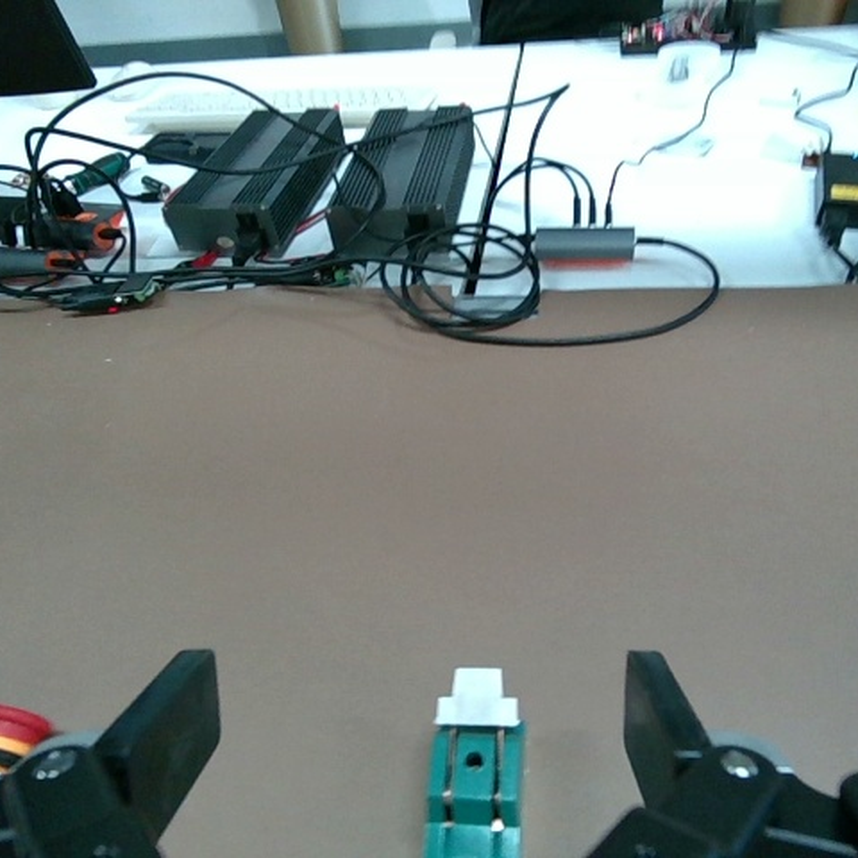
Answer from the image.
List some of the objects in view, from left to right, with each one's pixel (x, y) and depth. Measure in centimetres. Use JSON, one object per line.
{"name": "white keyboard", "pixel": [172, 111], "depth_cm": 98.3}
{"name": "black power supply", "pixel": [256, 190], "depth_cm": 71.5}
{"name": "black power supply", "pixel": [408, 181], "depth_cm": 69.7}
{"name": "green terminal block", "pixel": [474, 785], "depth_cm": 30.7}

